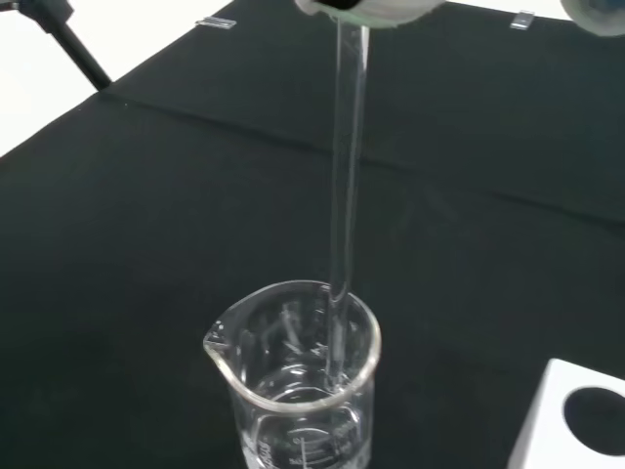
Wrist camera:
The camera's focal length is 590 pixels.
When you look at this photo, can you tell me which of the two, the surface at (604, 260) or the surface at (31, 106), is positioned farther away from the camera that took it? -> surface at (31, 106)
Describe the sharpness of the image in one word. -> Soft
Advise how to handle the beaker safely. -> Grip gently; it's fragile glass.
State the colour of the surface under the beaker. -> The surface is black.
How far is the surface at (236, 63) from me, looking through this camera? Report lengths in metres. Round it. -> 0.64
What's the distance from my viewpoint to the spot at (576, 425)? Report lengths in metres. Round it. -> 0.23
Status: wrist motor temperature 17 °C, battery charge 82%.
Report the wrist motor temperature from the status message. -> 17 °C
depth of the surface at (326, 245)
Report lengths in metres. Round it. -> 0.43
